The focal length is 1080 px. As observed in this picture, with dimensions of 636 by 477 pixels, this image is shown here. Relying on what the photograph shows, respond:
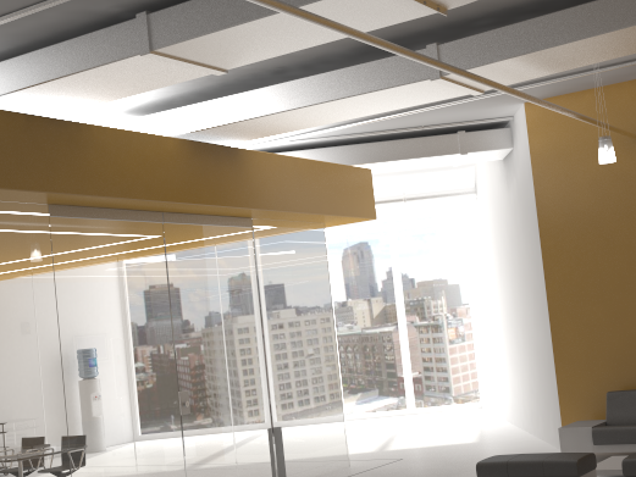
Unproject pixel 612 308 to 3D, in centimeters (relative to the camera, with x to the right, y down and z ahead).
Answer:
(363, 86, 1350)

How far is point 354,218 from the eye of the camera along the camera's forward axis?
14584mm

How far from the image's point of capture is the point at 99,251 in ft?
35.5

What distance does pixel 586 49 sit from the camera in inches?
381

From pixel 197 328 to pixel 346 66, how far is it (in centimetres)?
332

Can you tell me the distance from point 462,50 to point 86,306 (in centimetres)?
434

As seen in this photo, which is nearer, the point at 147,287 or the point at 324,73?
the point at 324,73

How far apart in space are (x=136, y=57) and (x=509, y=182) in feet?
27.8

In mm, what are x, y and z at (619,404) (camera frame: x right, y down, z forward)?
(3587, 1981, 13002)

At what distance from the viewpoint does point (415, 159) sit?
1534cm

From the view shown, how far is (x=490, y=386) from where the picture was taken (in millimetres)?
20297

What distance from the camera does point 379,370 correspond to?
2191 cm

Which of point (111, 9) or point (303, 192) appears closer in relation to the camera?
point (111, 9)

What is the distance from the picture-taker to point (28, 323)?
985 centimetres

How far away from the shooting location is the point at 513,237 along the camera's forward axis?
16.0m

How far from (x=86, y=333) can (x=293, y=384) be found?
3.71 meters

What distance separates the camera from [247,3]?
26.1 ft

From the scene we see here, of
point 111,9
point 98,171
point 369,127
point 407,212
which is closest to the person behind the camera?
point 111,9

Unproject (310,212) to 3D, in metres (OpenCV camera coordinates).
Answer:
(-0.09, -0.32, 13.45)

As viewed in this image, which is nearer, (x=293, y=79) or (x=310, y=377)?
(x=293, y=79)

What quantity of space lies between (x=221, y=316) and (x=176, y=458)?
1.81m

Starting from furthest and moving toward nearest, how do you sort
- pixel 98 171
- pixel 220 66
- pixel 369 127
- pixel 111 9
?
pixel 369 127, pixel 98 171, pixel 220 66, pixel 111 9

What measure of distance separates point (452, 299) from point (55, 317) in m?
13.0
